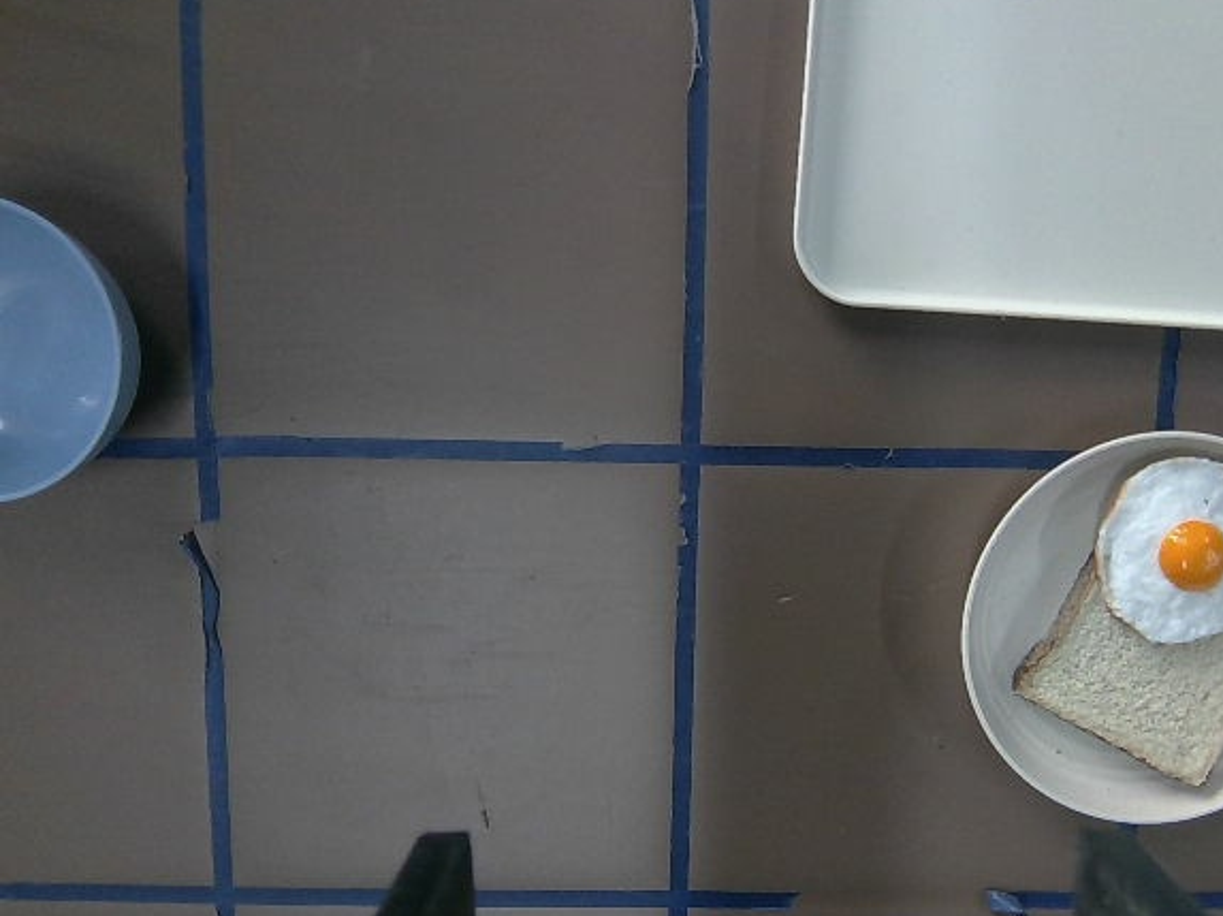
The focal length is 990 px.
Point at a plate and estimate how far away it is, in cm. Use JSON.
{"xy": [1031, 560], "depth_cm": 50.1}
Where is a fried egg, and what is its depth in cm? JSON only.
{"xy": [1187, 541], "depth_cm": 47.6}
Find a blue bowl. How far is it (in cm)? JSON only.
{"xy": [69, 336], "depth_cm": 47.4}
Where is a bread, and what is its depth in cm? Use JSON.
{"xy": [1164, 701], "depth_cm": 49.9}
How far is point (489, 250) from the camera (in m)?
0.481
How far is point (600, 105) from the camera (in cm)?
47.3
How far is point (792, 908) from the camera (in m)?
0.529
